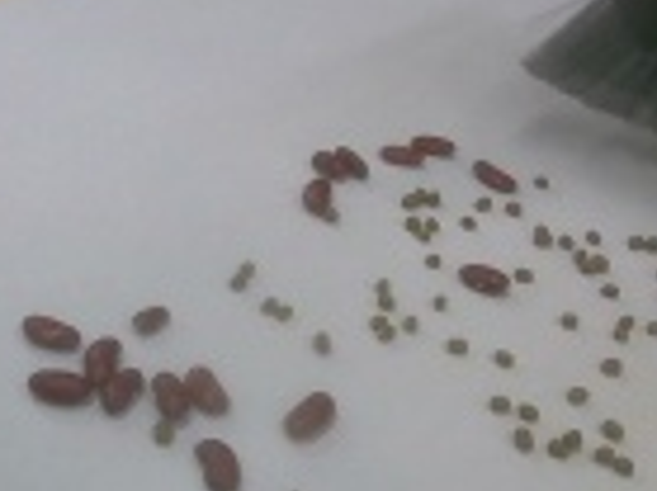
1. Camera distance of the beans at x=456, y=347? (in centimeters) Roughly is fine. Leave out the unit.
29
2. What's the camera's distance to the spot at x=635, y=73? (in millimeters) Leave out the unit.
378
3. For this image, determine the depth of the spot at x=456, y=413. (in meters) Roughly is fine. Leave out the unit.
0.27
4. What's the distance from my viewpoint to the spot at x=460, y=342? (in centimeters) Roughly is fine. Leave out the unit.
29
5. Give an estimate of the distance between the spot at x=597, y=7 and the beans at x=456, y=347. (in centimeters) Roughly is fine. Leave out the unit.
15
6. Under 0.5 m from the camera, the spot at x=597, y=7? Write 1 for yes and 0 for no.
1
